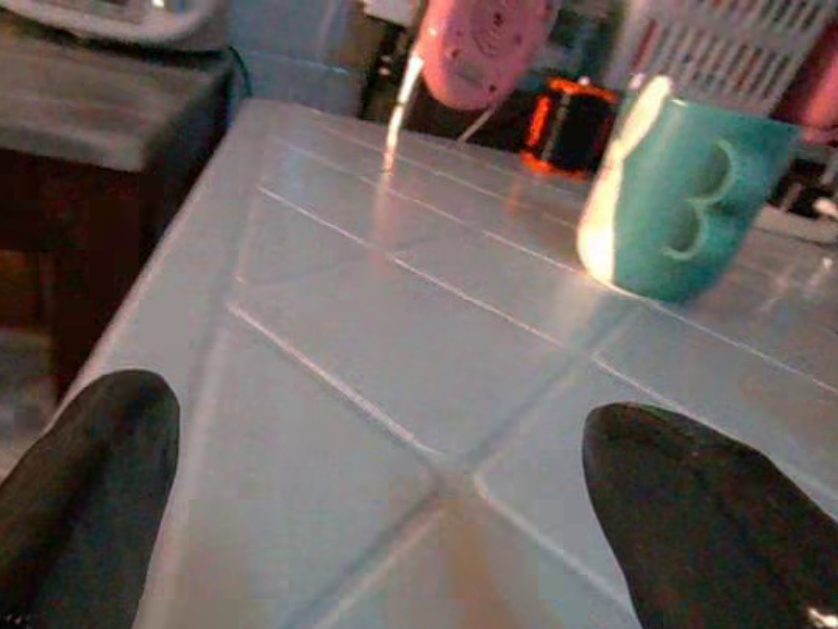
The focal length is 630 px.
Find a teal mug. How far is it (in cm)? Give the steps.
Position in the image: (690, 170)
Opposite edges: (602, 167), (751, 224)
Span in the image = √((751 - 602)² + (224 - 167)²) = 160 px
True span ≈ 7.3 cm
Distance = focal length · true span / span in the image = 630 · 7.3 / 160 = 28.7 cm
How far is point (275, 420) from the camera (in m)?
0.17
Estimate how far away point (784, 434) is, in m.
0.22
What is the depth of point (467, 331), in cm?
24.0
